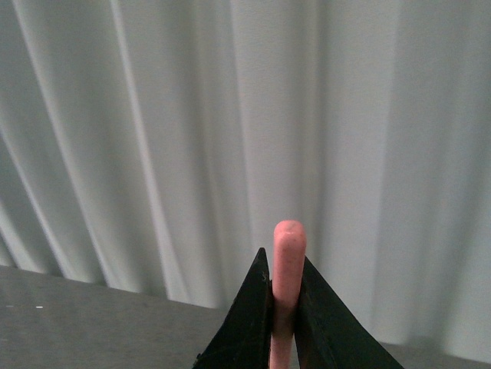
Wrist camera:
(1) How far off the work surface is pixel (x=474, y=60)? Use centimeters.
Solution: It's 45.0 cm up.
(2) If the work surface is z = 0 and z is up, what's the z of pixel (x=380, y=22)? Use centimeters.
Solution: Its height is 49.4 cm.
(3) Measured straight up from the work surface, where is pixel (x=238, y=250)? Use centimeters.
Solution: Its height is 12.8 cm.
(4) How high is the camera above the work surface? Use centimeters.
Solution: The camera is at 46.4 cm.
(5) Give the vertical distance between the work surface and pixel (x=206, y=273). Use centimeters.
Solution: Its height is 8.8 cm.
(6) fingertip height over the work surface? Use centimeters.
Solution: The tips are 40.4 cm up.
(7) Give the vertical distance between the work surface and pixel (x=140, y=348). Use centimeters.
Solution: Its height is 0.0 cm.
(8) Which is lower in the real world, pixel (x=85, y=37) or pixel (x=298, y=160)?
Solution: Pixel (x=298, y=160) is lower.
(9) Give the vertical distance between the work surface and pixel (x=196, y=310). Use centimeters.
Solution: Its height is 0.0 cm.
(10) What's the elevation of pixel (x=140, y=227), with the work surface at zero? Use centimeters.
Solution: Its height is 16.2 cm.
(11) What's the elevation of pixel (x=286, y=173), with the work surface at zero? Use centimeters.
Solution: Its height is 31.3 cm.
